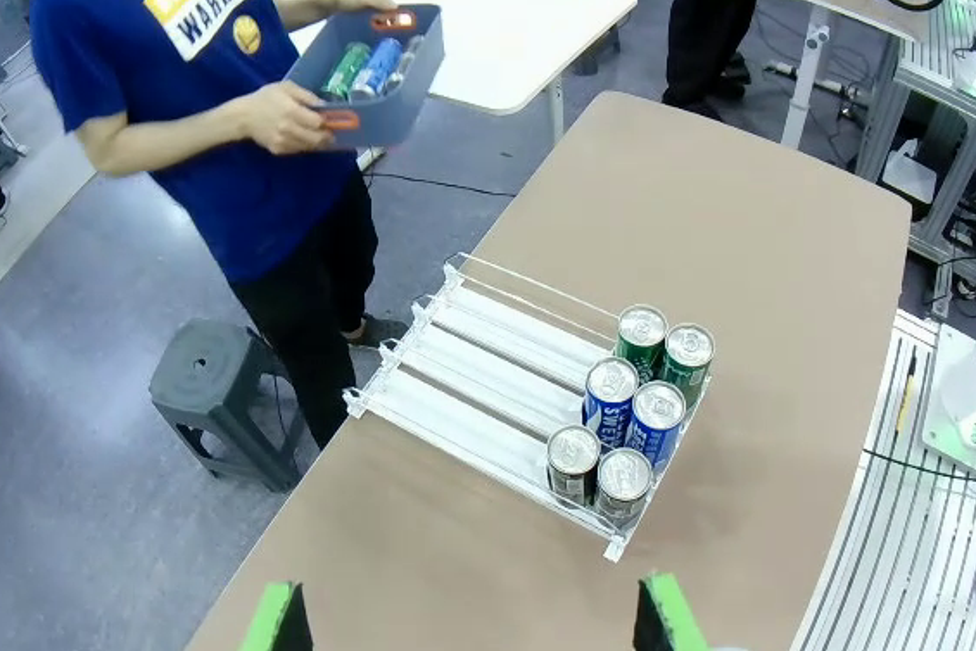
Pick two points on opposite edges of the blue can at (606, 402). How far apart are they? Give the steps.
Physical span ≈ 4.6 cm
Endpoints: (584, 397), (629, 408)
Span in the image = √((629 − 584)² + (408 − 397)²) = 46 px
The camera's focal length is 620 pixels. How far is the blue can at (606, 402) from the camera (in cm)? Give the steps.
Depth = focal length × physical span ÷ span in the image = 620 × 4.6 ÷ 46 = 62.0 cm
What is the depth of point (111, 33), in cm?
57.8
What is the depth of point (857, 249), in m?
0.80
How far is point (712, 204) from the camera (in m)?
0.86
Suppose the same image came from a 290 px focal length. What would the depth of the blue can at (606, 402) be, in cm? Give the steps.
Depth = focal length × physical span ÷ span in the image = 290 × 4.6 ÷ 46 = 29.0 cm
